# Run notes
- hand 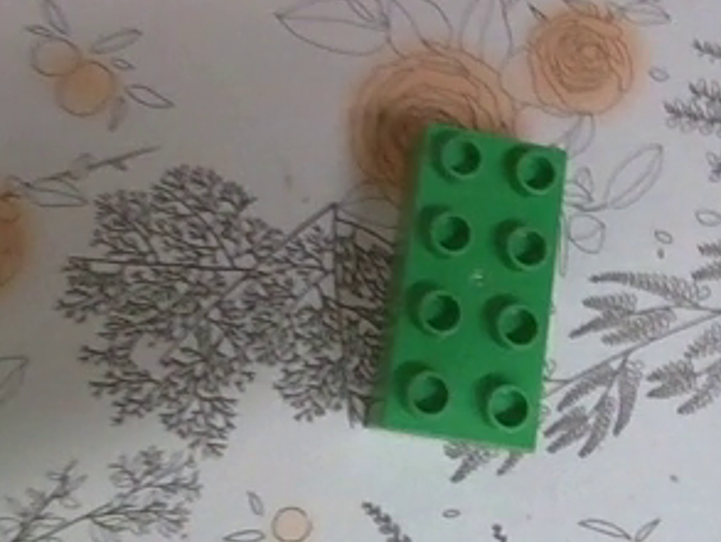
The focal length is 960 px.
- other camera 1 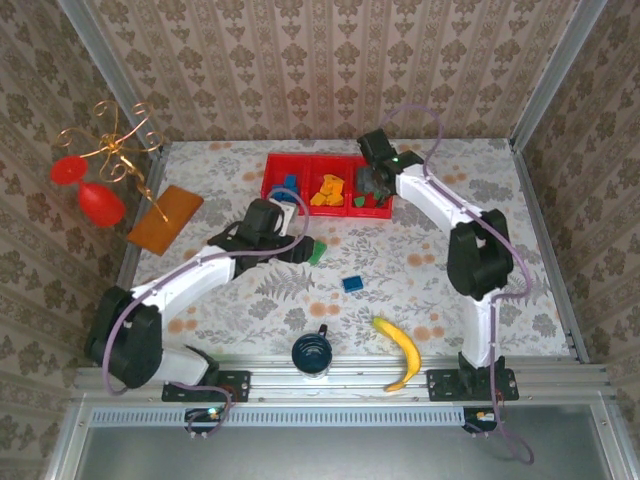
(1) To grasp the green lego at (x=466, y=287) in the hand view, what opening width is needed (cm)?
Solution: 3.3
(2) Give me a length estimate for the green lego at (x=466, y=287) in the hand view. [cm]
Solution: 6.3
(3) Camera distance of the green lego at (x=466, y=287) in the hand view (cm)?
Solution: 19.4
